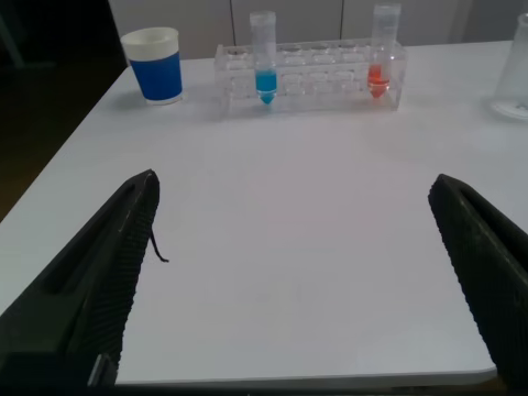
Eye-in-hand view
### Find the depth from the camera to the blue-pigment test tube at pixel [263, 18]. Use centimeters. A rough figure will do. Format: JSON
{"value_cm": 42}

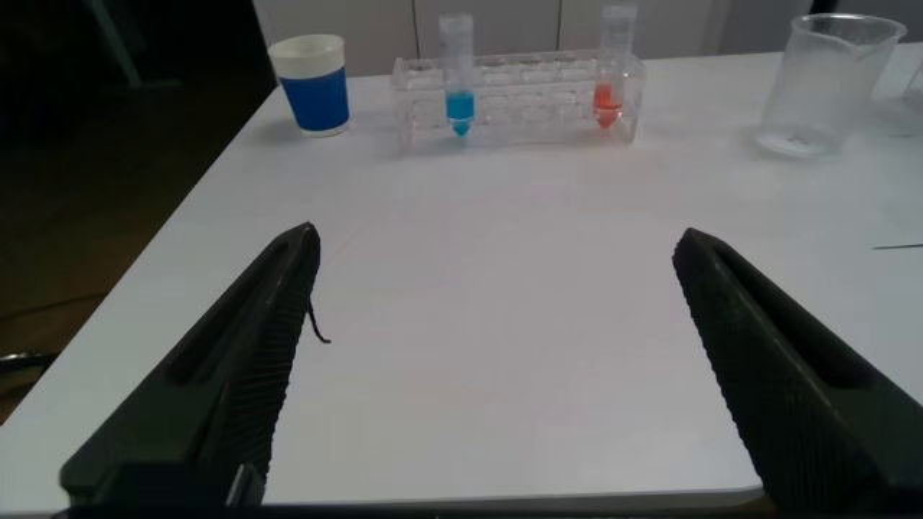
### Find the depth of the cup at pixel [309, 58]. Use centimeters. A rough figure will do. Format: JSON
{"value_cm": 46}

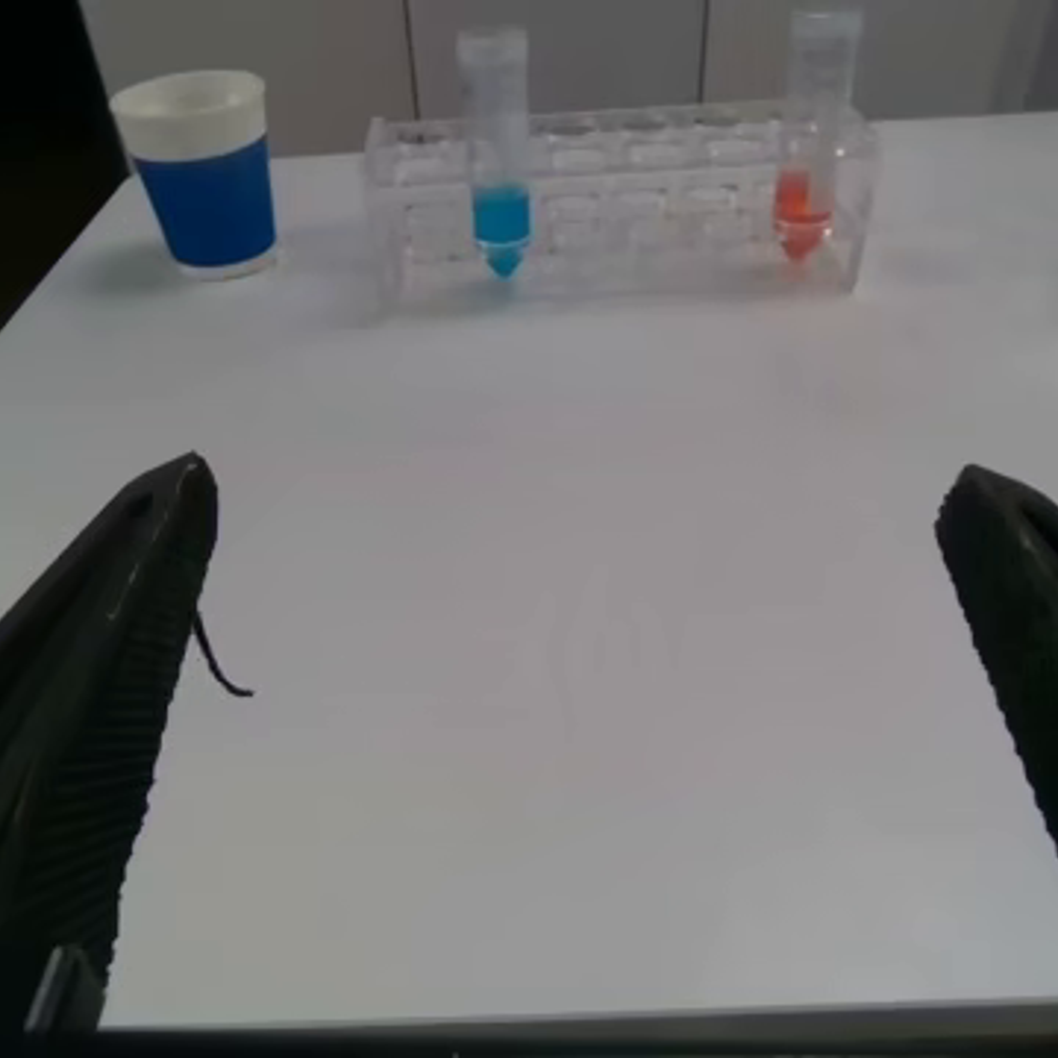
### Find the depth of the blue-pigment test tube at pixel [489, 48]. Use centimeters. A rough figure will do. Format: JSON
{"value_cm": 41}

